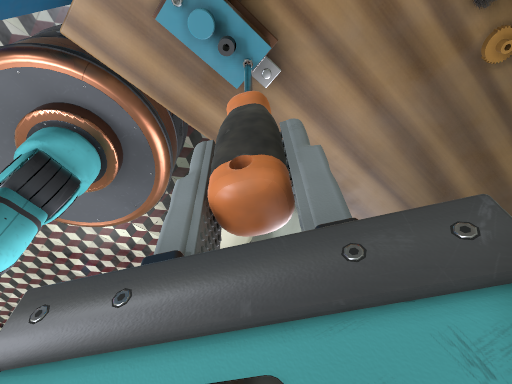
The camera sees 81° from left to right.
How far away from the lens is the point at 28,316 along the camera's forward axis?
69mm

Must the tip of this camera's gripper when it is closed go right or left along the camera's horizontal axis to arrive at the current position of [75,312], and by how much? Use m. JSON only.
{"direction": "left", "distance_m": 0.037}

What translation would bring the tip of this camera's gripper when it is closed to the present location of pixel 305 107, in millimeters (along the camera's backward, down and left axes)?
(-179, -71, -57)

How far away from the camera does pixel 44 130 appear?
735mm

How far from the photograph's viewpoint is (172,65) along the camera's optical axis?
0.300 meters

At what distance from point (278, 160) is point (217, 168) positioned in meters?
0.023

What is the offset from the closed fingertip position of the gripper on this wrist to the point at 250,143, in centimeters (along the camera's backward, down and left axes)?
(3.4, 0.3, 0.0)

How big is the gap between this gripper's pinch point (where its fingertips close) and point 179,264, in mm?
92

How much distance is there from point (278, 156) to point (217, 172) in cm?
2.4

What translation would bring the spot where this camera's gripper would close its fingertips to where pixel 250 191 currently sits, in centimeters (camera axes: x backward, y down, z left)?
(5.0, 2.2, 0.0)

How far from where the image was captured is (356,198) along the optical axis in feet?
1.346

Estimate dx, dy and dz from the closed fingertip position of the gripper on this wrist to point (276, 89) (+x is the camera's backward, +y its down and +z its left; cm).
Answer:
(-16.6, -8.6, -2.4)

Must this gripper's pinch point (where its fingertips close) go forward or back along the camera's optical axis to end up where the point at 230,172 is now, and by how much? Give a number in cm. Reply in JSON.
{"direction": "back", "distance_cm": 4.6}

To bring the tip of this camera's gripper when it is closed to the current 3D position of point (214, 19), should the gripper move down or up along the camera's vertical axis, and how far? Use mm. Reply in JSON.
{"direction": "up", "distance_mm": 119}

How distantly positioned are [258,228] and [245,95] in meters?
0.093

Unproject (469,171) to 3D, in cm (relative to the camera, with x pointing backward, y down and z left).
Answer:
(-38.8, -2.7, -27.7)

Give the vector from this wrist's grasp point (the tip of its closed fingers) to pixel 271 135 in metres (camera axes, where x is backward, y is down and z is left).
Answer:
(0.026, -0.001, -0.009)

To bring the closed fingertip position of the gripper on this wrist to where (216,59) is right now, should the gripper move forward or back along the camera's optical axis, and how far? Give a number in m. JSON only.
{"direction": "forward", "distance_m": 0.118}

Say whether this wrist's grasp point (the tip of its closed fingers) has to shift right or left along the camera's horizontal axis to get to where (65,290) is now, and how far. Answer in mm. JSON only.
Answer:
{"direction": "left", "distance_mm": 44}

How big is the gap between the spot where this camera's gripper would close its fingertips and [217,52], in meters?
0.156
